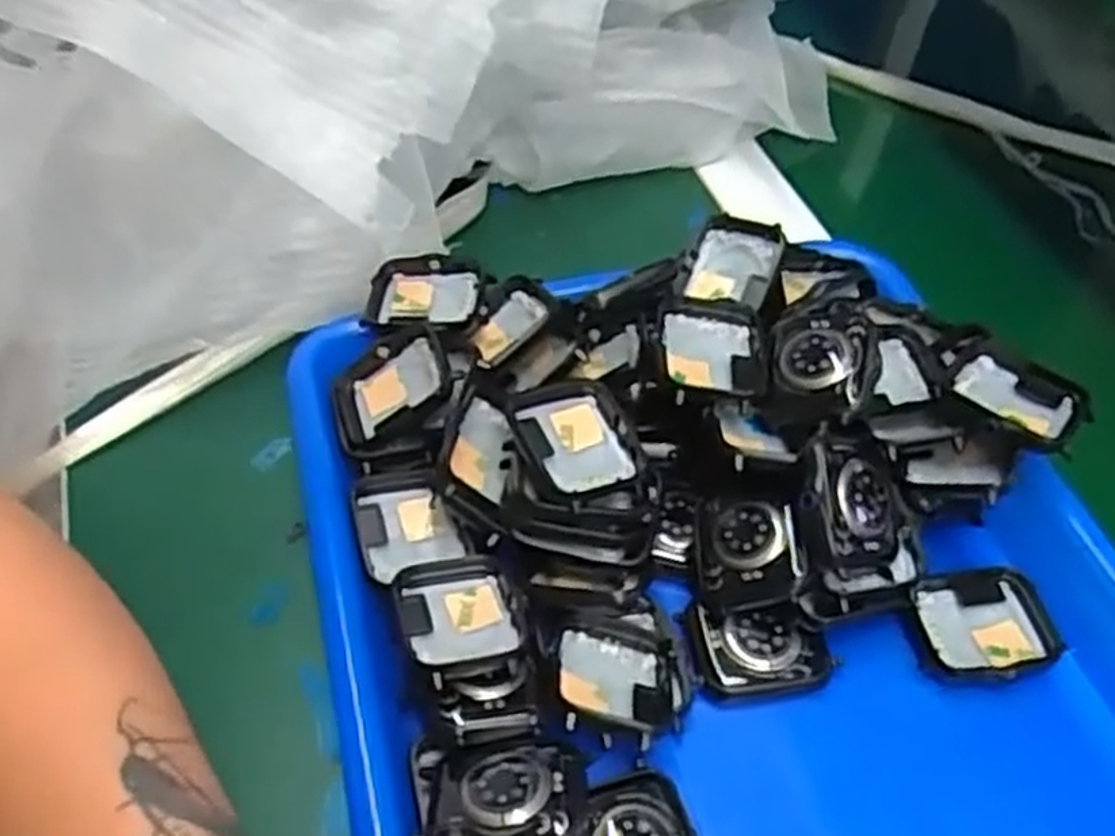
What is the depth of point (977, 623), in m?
0.328
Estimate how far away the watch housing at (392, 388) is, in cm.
36.5
